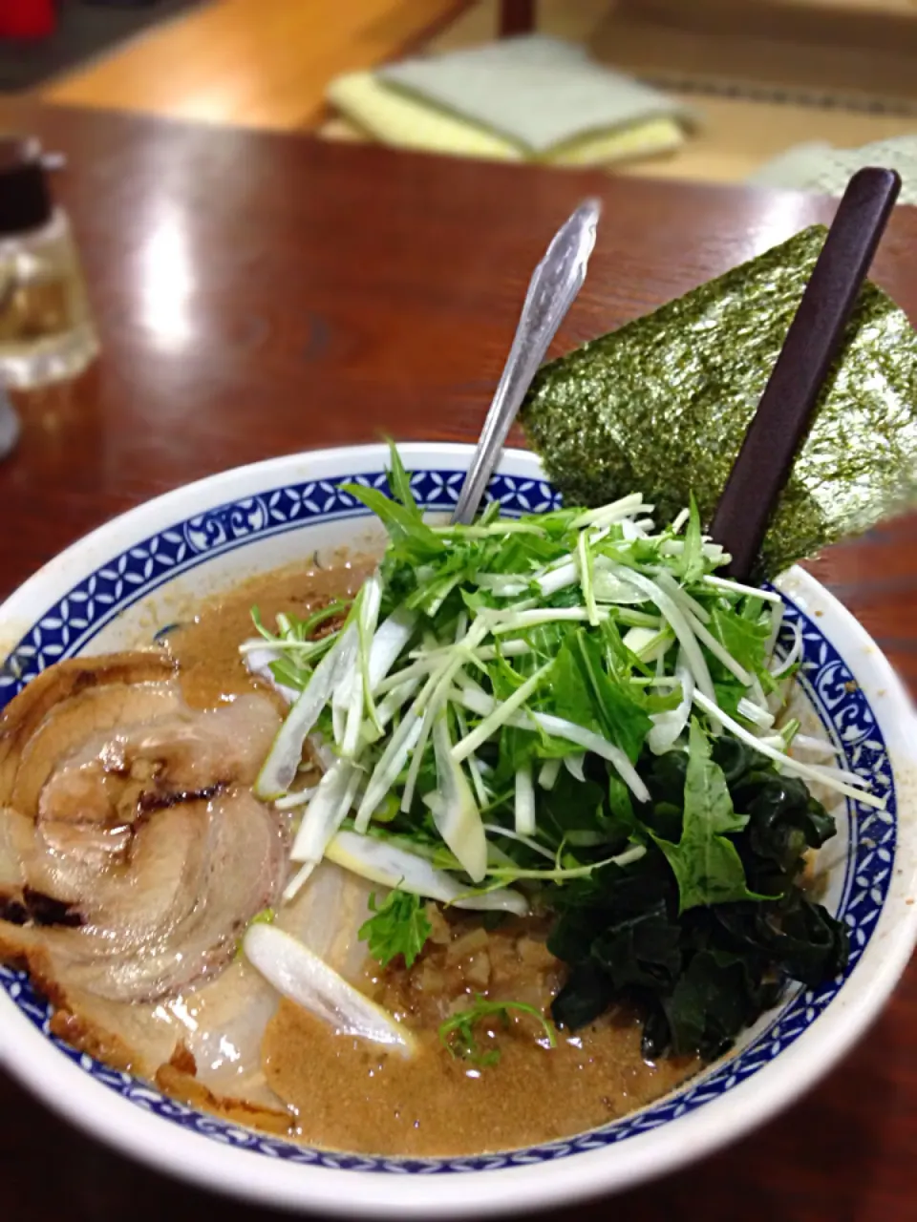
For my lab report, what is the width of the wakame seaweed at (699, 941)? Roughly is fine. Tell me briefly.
Around 54 millimeters, I'd say.

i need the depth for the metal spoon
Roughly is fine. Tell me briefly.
Around 403 millimeters.

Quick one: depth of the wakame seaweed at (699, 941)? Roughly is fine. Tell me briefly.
Somewhere near 358 millimeters.

